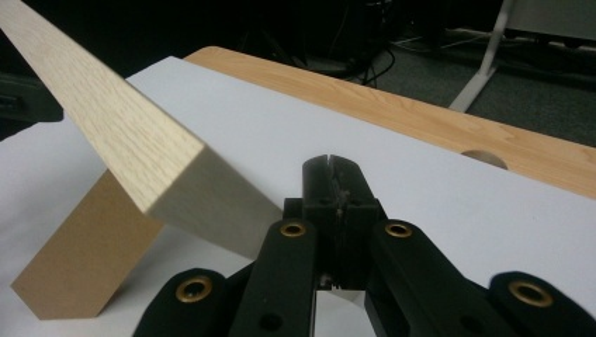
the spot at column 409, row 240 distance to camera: 6.7 cm
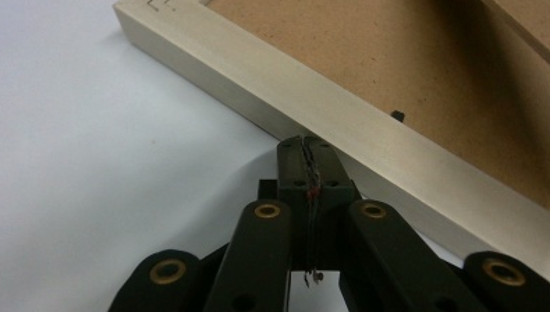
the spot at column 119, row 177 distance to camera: 14.2 cm
